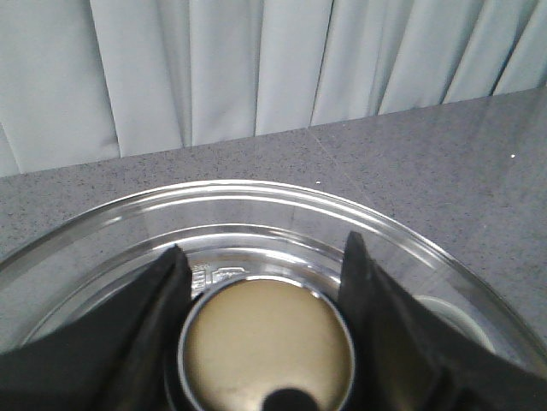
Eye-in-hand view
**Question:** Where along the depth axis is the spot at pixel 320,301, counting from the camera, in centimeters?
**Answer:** 10.7cm

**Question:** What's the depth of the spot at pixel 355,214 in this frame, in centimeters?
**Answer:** 19.1cm

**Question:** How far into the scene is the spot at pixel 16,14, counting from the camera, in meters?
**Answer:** 0.402m

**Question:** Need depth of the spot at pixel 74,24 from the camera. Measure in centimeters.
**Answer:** 43.1cm

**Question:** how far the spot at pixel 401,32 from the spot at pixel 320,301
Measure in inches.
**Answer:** 23.0in

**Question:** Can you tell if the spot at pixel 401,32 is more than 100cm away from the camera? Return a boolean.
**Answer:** false

